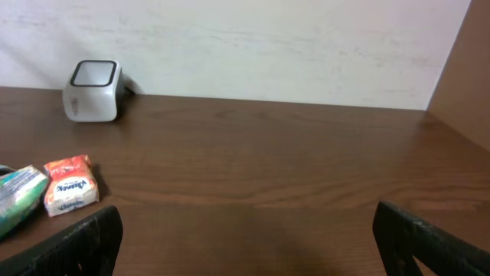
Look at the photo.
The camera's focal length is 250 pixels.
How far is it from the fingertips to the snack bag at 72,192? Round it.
27 cm.
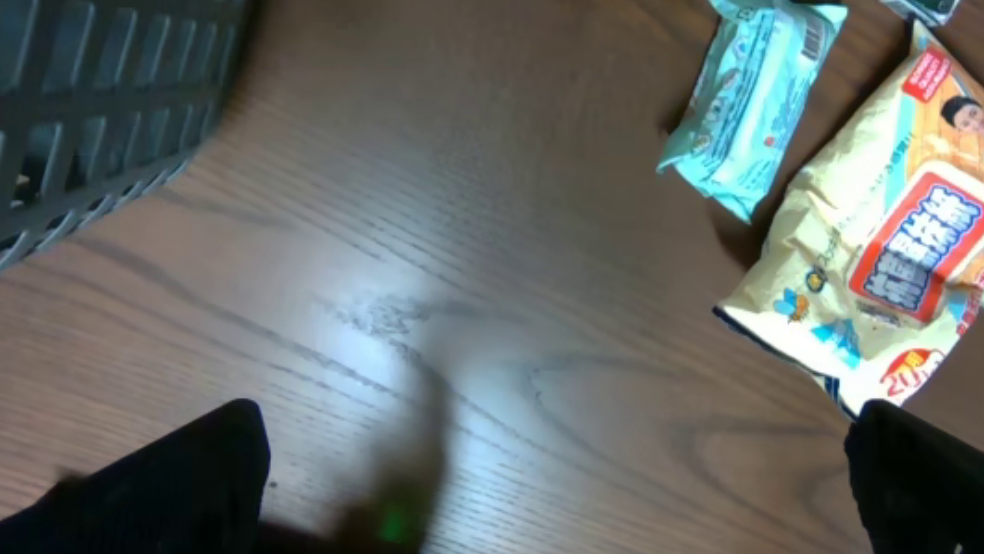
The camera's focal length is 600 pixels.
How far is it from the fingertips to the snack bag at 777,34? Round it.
27 cm.
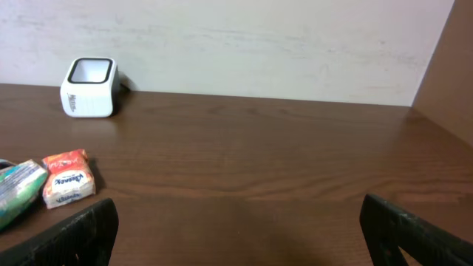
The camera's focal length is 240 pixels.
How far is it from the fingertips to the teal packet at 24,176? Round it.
28 cm.
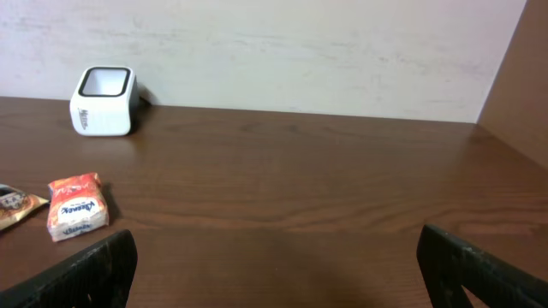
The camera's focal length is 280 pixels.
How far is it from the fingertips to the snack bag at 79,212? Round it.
27 cm.
